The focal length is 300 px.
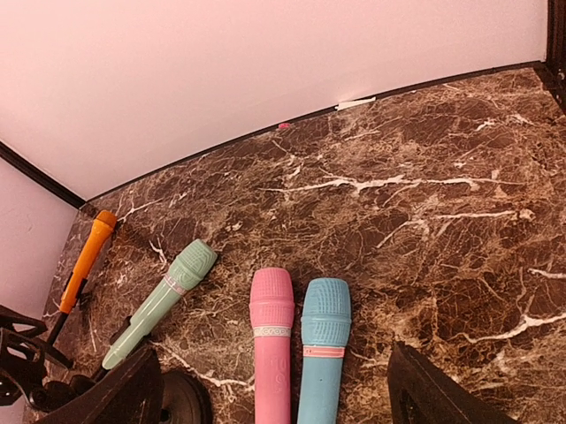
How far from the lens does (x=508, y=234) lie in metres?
0.23

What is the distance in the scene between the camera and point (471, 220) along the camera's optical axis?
252mm

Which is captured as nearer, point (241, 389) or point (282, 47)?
point (241, 389)

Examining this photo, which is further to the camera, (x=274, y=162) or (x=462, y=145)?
(x=274, y=162)

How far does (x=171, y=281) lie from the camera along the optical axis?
0.36m

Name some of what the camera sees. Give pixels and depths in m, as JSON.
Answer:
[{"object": "orange microphone", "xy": [86, 261], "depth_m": 0.529}]

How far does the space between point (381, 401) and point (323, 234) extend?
186mm

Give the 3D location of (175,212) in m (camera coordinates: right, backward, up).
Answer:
(-0.169, -0.500, 0.001)

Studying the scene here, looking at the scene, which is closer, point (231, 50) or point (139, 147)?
point (231, 50)

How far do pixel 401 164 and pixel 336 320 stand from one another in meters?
0.19

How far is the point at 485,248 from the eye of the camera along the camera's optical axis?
0.761 ft

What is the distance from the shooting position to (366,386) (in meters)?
0.23

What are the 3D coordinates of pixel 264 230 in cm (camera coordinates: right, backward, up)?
(-1.2, -37.9, -2.2)

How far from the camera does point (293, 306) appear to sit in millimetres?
281

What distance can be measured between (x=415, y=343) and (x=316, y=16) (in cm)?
38.6

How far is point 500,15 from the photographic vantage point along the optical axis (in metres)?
0.26

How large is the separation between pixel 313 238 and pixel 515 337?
232 mm

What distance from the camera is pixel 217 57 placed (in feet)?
1.32
